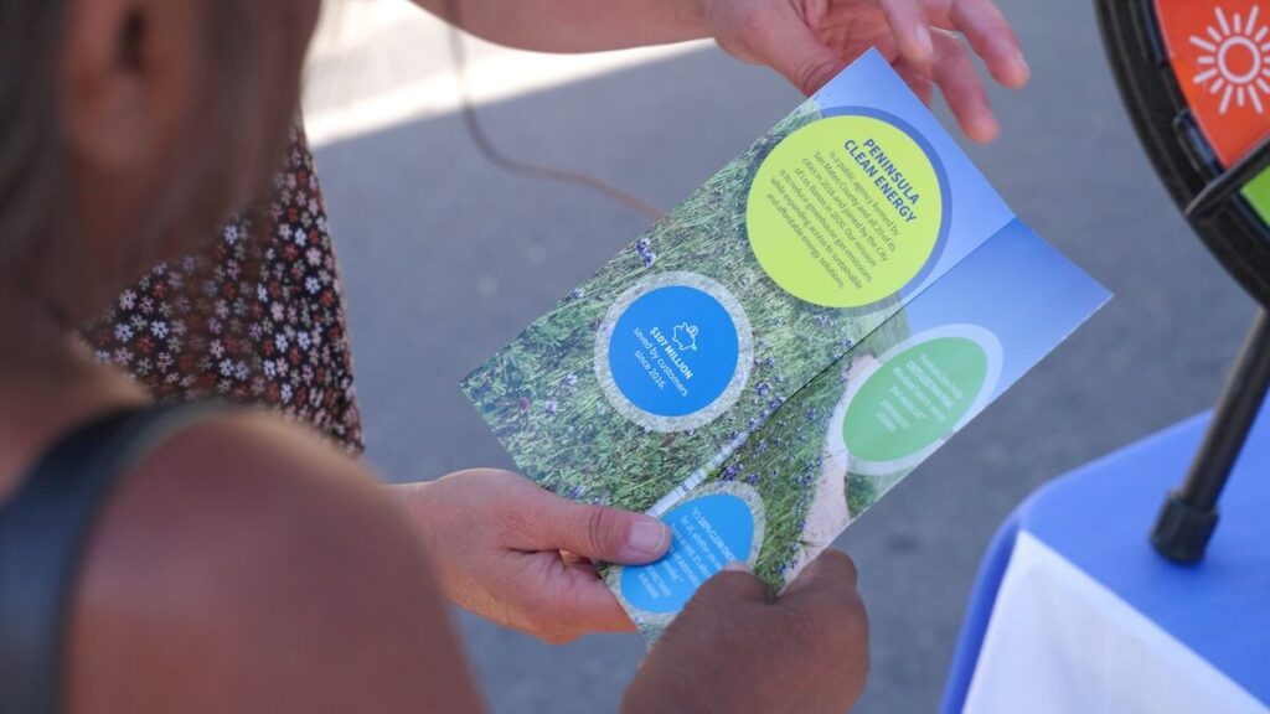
Prompt: Looking at this photo, what's the depth of the folded brochure at pixel (783, 341)? Roughly is fine. Say it as you would aloud.
Response: eighty centimetres

